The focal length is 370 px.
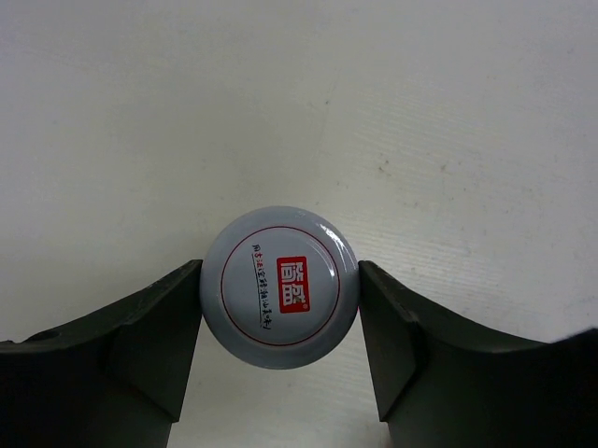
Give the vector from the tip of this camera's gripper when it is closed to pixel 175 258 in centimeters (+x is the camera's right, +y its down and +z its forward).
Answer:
(-6.8, 0.1, 7.8)

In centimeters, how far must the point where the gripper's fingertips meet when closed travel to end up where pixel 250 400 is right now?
11.3

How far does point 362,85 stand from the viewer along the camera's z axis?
25.5 cm

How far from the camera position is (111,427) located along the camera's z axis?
0.075 m

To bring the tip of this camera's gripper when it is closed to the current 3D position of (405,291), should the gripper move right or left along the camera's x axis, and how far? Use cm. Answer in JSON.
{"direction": "right", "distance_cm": 3.8}

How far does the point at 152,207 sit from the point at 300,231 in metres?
0.132

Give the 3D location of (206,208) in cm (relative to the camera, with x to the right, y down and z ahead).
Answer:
(-5.5, -1.3, 23.4)

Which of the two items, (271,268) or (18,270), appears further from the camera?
(18,270)

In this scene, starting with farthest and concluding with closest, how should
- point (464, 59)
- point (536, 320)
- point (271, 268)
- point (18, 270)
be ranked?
point (464, 59) → point (536, 320) → point (18, 270) → point (271, 268)

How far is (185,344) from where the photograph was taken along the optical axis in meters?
0.121

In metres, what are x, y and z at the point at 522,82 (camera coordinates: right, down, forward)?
(0.170, -0.108, 0.265)

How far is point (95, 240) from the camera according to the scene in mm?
225

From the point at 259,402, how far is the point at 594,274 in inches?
9.48

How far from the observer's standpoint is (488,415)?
2.22 inches

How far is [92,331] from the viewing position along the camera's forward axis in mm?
78

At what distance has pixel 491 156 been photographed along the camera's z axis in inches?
10.02

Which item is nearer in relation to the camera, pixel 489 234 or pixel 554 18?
pixel 489 234

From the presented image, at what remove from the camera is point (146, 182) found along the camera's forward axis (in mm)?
233

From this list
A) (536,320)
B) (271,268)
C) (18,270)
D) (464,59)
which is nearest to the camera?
(271,268)

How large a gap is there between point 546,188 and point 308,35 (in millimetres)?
199

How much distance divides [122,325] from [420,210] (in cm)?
20.8

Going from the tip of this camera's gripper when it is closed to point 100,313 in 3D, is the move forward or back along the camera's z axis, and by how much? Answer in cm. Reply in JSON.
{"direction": "back", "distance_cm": 5.8}

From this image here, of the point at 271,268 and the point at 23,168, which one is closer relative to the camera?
the point at 271,268

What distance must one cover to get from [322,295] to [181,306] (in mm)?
50

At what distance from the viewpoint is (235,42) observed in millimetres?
252

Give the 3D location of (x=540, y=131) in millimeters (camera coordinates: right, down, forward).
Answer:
(180, -71, 261)

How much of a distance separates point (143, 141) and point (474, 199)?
0.226m
